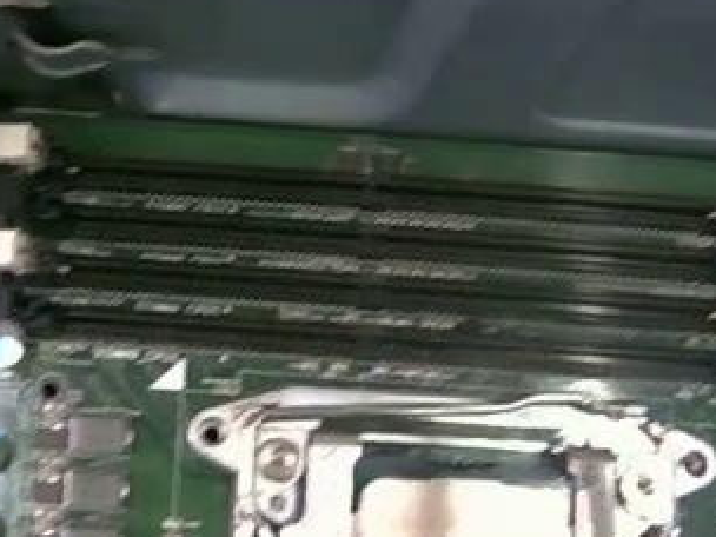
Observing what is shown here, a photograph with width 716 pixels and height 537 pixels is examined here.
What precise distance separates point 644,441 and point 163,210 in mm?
106

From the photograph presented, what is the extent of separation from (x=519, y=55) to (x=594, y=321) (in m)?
0.057

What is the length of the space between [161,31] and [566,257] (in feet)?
0.303

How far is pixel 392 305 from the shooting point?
0.627 ft

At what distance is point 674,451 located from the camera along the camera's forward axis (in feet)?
0.637

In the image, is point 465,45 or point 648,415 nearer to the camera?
point 465,45

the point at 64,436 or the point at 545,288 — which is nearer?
the point at 64,436

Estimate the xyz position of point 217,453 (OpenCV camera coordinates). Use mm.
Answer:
(-27, 36, 179)

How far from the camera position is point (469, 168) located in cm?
20.0

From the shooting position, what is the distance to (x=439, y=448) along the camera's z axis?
0.597 ft

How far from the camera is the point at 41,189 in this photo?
0.174m

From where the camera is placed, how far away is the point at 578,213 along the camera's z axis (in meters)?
0.201

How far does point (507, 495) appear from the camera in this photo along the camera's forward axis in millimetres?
180

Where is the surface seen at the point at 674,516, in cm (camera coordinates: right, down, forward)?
(6.1, 4.9, 19.0)

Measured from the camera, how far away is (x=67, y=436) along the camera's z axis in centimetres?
17.5

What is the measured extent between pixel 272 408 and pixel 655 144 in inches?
3.81

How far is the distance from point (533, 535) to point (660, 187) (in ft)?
0.253

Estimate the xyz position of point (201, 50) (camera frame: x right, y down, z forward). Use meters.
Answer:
(-0.029, -0.040, 0.175)

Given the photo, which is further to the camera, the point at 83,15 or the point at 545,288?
the point at 545,288

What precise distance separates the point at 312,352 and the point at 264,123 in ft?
0.163

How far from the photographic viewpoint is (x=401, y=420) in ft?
0.604
